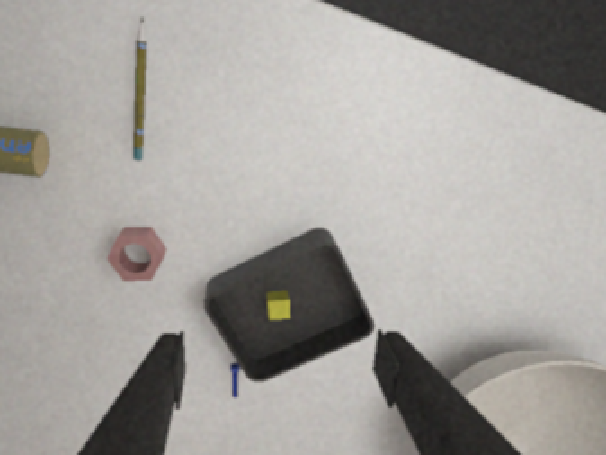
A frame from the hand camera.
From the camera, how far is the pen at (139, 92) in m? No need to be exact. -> 0.33m
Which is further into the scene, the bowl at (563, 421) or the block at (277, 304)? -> the bowl
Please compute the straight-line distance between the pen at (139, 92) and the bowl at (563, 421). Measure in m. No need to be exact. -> 0.47m
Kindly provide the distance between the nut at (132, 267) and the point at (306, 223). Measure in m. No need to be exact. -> 0.14m
